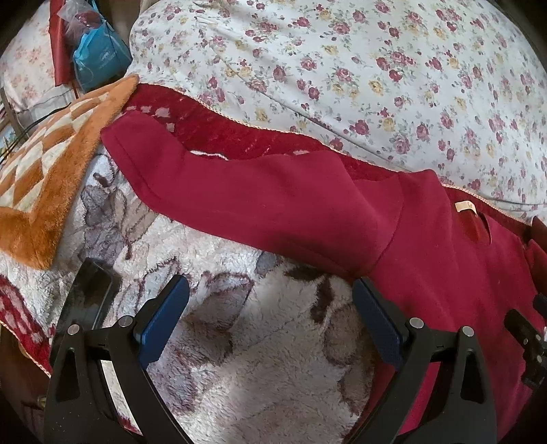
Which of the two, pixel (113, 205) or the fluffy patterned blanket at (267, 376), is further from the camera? Looks like pixel (113, 205).
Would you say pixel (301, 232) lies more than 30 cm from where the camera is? No.
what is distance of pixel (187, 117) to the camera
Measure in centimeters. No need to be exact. That's 31 cm.
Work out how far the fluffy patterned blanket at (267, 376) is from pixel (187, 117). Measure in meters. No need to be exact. Just about 0.37 m.
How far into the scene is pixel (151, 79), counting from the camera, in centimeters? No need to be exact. Depth: 35 cm.
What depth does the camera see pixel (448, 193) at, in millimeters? 266 mm, roughly.
